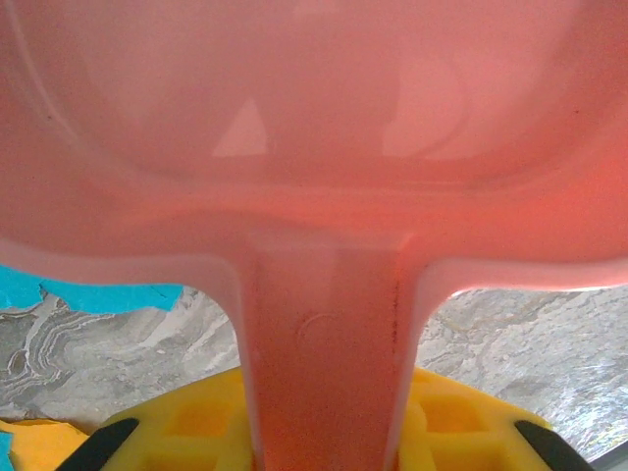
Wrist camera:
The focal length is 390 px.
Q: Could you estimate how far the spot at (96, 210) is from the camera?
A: Approximately 6.7cm
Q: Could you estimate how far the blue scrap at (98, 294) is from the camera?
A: Approximately 13.0cm
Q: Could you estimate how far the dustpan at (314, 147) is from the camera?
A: Approximately 7.9cm
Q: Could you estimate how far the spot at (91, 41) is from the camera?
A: Approximately 7.4cm
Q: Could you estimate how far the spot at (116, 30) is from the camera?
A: Approximately 7.3cm
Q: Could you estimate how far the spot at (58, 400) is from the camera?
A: Approximately 16.2cm
